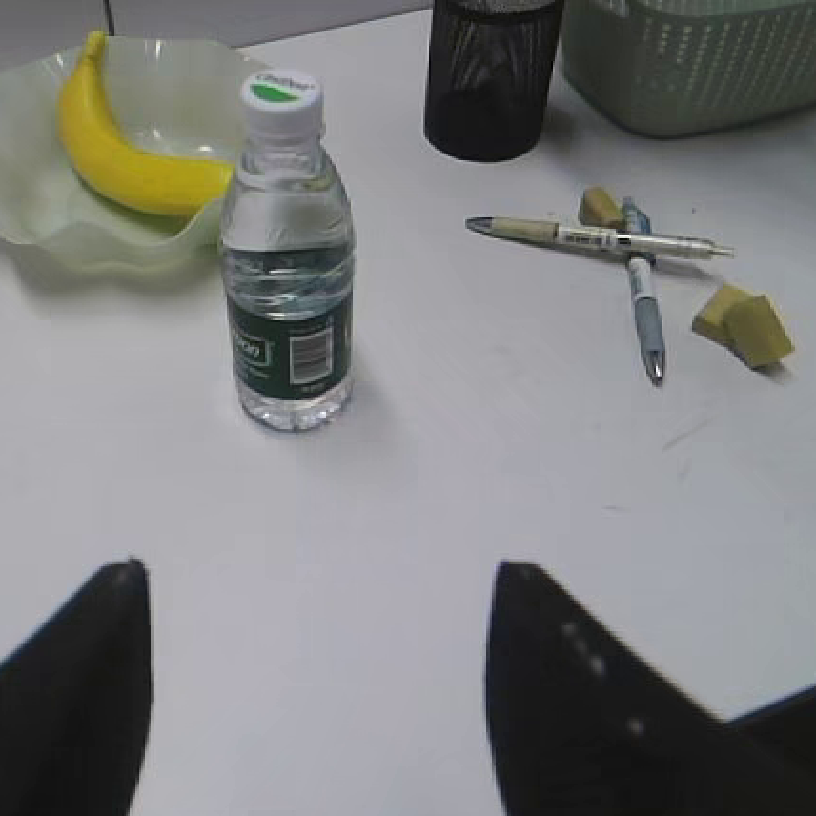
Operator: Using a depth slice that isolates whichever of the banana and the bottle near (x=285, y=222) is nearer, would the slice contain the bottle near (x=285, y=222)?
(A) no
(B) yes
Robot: B
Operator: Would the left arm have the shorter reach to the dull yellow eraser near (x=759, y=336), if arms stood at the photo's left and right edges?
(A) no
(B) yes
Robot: A
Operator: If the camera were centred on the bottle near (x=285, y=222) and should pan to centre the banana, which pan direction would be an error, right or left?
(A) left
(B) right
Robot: B
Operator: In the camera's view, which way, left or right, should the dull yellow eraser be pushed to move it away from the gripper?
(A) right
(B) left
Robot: A
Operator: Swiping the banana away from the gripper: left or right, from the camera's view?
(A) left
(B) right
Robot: A
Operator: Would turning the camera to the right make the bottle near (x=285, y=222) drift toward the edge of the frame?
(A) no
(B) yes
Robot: B
